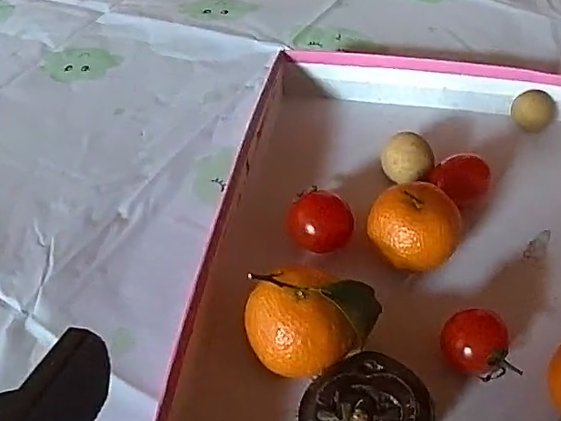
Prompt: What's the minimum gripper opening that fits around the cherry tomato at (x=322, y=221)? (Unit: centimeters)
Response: about 2.8 cm

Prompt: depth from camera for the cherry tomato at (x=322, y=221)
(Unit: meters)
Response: about 0.235 m

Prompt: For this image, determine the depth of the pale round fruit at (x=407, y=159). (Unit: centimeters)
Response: about 26.7 cm

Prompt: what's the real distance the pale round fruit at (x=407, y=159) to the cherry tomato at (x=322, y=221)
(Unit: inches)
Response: about 2.3 in

